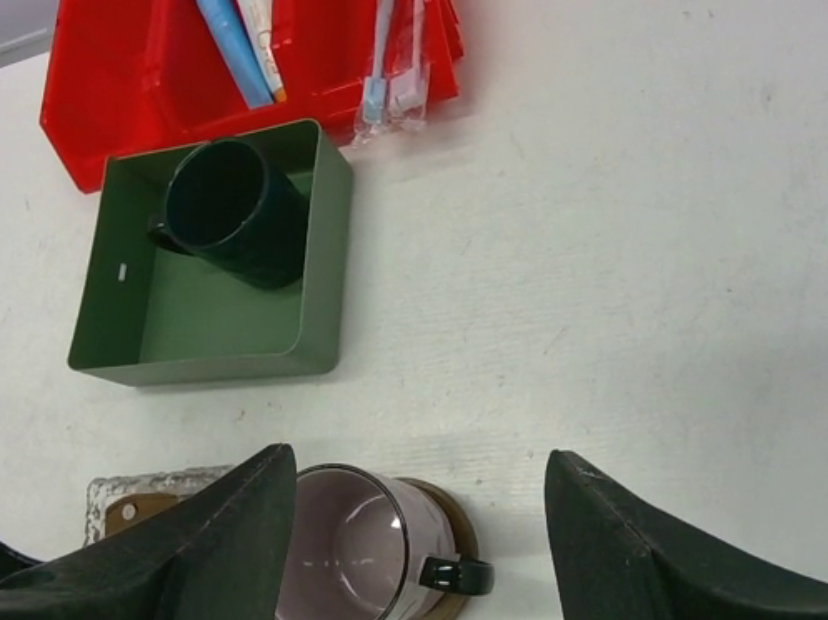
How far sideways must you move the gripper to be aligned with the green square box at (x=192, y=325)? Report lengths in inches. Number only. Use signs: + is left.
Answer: 7.6
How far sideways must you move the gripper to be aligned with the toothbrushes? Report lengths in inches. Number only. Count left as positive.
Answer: 1.0
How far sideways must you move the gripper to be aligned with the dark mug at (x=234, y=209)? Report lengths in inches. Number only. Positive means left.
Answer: 5.9
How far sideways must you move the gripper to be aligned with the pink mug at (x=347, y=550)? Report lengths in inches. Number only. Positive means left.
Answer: 1.9
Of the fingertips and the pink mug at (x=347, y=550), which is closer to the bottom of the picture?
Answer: the pink mug at (x=347, y=550)
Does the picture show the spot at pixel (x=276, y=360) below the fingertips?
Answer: no
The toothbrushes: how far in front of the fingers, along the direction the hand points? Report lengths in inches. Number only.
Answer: 16.7
